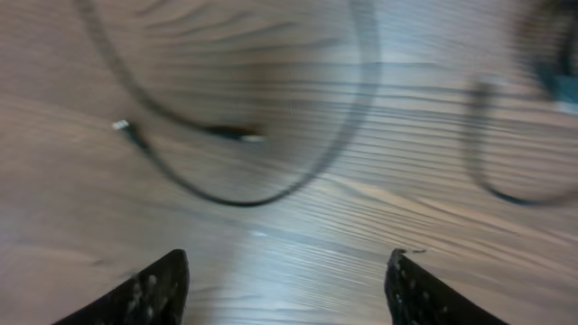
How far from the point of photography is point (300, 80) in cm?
25.4

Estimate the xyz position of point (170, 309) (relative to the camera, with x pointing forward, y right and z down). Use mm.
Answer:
(83, -34, 42)

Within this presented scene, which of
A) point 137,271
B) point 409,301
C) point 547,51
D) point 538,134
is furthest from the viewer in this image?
point 137,271

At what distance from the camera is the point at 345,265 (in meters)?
0.317

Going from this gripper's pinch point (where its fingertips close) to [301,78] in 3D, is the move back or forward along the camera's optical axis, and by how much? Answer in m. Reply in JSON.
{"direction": "forward", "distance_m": 0.159}

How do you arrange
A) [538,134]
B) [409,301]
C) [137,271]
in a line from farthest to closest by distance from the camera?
[137,271]
[538,134]
[409,301]

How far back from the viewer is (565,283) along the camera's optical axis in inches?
12.43

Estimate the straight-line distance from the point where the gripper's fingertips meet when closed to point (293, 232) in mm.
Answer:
213

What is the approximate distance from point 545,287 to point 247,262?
326 millimetres

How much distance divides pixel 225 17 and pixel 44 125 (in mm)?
202

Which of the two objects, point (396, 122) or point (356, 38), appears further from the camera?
point (396, 122)

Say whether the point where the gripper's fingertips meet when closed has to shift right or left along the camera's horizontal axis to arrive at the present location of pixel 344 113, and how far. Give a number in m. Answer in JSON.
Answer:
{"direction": "right", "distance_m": 0.049}

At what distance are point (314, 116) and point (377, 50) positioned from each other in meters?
0.075

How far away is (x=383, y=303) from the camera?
0.333m

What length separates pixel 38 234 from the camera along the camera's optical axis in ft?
1.039

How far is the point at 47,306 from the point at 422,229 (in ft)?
1.460

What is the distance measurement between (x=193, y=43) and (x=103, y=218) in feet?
0.675

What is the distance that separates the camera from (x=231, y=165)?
0.928ft

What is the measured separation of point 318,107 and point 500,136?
17.0 centimetres

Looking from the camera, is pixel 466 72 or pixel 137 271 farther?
pixel 137 271

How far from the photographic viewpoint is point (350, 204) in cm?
29.2

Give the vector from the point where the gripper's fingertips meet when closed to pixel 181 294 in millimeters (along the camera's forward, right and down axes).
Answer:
(-5, -33, 7)

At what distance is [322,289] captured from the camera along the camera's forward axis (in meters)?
0.329

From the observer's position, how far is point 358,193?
28.8 cm

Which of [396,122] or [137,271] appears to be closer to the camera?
[396,122]

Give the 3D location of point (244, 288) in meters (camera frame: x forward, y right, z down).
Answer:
(0.332, -0.053, 0.142)

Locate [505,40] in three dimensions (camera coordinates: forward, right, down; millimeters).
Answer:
(240, 178, -102)
